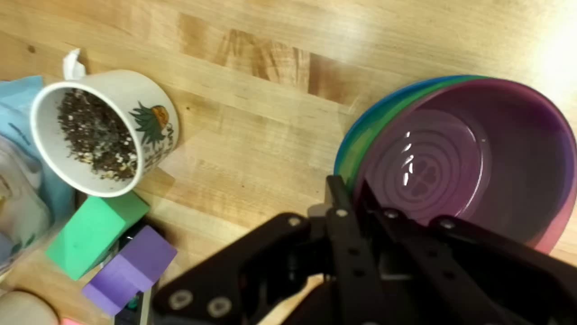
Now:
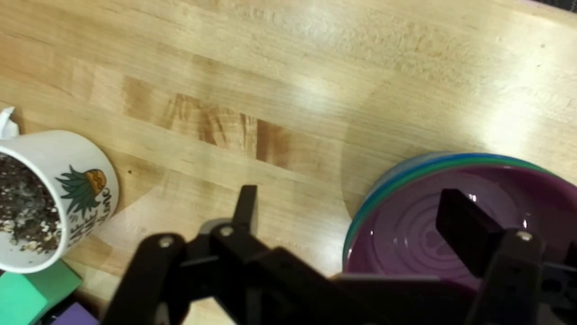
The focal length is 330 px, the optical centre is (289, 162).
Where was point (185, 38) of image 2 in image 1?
out of view
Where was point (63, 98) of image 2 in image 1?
[123, 37]
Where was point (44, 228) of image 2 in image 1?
[119, 159]
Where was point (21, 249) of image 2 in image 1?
[101, 177]
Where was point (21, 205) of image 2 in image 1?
[98, 139]
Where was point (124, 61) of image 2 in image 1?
out of view
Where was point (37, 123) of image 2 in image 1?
[100, 63]
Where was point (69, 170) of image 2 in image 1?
[139, 106]
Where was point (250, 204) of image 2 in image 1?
on the gripper
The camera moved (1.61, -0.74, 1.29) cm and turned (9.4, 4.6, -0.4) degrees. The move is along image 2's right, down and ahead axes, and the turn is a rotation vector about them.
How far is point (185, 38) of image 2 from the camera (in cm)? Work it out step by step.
Same point in image 1: out of view, so can't triangulate
Depth ~ 20.0 cm
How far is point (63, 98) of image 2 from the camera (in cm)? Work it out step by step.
Same point in image 1: (123, 37)
Lens distortion: small
With the camera's turn undone = (123, 37) rotated by (-9.4, -4.6, 0.4) degrees = (98, 91)
Disparity in x = 98 - 63 = 35 px
Pixels from centre = 98 - 289 = -191 px
Depth = (focal length * move right - pixels from centre * move ahead) / disparity = (330 * 1.61 - (-191) * 1.29) / 35 = (531.3 - (-246.39)) / 35 = 777.69 / 35 = 22.2 cm
